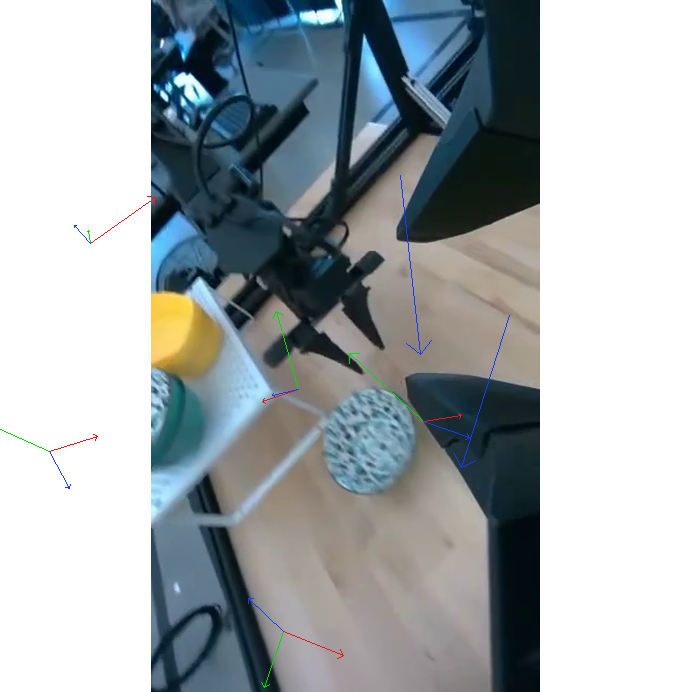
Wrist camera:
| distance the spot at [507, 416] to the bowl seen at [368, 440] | 35.3 cm. |
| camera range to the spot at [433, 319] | 48.6 cm. |
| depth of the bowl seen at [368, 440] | 40.5 cm. |
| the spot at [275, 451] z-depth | 52.5 cm. |
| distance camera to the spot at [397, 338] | 50.3 cm. |
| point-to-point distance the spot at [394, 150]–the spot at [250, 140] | 47.9 cm. |
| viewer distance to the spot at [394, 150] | 69.2 cm. |
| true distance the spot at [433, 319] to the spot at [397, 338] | 5.7 cm. |
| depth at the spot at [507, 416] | 6.6 cm. |
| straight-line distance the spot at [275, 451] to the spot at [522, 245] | 45.4 cm. |
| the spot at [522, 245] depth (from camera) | 46.5 cm. |
